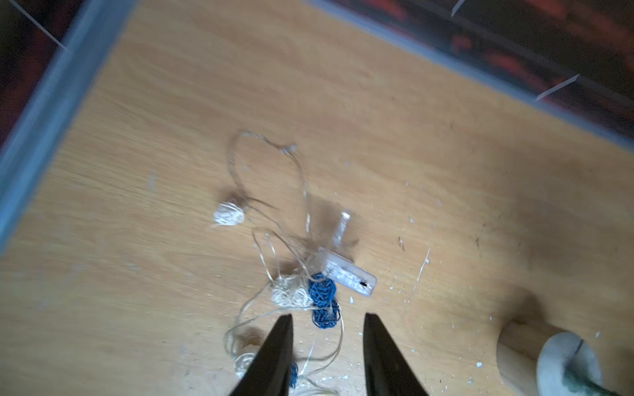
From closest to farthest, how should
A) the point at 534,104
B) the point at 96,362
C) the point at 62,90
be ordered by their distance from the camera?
the point at 96,362, the point at 62,90, the point at 534,104

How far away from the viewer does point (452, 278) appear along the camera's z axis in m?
0.301

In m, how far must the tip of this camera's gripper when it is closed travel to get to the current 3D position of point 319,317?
0.173

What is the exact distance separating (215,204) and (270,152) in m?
0.088

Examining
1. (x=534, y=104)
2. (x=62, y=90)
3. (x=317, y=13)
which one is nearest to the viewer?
(x=62, y=90)

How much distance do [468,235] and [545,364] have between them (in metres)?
0.151

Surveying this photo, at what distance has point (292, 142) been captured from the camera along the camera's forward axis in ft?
0.937

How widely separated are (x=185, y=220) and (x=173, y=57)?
0.623ft

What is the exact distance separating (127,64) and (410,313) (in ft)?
1.465

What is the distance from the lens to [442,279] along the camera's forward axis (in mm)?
298

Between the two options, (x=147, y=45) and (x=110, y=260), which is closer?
(x=110, y=260)

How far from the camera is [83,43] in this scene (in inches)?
10.11

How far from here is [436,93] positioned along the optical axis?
1.111 ft

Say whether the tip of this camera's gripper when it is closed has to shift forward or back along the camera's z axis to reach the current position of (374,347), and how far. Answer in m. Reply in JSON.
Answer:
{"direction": "back", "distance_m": 0.021}

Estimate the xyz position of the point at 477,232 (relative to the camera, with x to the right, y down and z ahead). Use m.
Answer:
(0.222, 0.045, 0.318)

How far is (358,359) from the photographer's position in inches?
10.43

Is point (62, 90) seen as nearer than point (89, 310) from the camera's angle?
No

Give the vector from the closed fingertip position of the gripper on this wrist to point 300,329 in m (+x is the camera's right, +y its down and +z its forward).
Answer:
(-0.026, 0.091, 0.162)

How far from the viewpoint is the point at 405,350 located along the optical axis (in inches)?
10.90

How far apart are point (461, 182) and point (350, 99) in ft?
0.646

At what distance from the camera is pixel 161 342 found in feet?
0.756

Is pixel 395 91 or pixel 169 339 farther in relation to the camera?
pixel 395 91

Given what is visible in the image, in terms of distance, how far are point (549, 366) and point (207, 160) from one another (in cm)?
45.4

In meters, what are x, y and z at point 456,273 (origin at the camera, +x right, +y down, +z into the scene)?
(0.182, 0.095, 0.303)

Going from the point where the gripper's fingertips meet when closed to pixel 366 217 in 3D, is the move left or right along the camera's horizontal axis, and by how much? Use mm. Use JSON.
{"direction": "right", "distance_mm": 56}

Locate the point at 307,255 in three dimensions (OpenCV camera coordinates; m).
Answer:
(-0.018, 0.064, 0.270)

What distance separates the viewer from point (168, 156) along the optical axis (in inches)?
10.06
